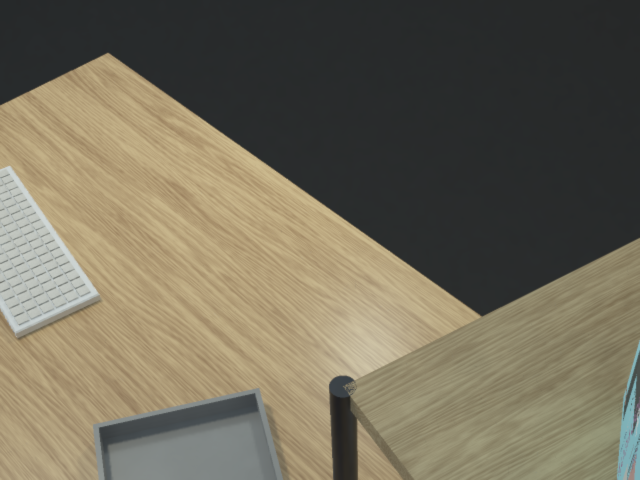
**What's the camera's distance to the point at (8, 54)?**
~3.49 m

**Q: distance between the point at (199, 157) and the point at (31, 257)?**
~0.34 m

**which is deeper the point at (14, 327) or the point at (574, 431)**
The point at (14, 327)

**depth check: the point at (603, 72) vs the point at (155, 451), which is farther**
The point at (603, 72)

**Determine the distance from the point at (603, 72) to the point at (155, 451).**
~2.42 m

